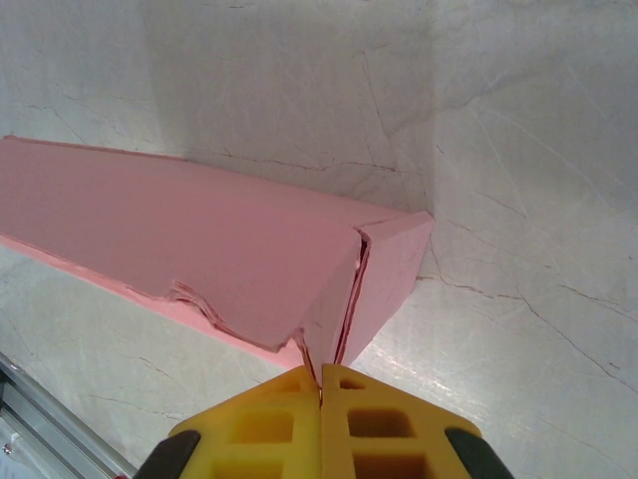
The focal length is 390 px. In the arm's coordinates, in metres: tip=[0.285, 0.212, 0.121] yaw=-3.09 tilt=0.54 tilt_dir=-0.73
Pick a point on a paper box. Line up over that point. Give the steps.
Paper box: at (291, 273)
Going straight down, the gripper lands at: (401, 298)
Offset right in the image ≈ -0.005 m
Offset up in the image ≈ 0.028 m
Image right, in the arm's axes = (cos(yaw), sin(yaw)) = (cos(-3.09), sin(-3.09)) = (-0.999, -0.052)
Image up, in the arm's axes = (-sin(yaw), cos(yaw)) = (0.052, -0.999)
Move = offset right × image right + offset up × image up = -0.005 × (-0.999, -0.052) + 0.028 × (0.052, -0.999) = (0.006, -0.028) m
Goal = tip + move = (0.285, 0.212) + (0.006, -0.028) = (0.291, 0.184) m
Distance to move = √(0.006² + (-0.028)²) = 0.029 m
Lined up before the move (within 0.02 m)? 0.029 ≥ 0.02, so no
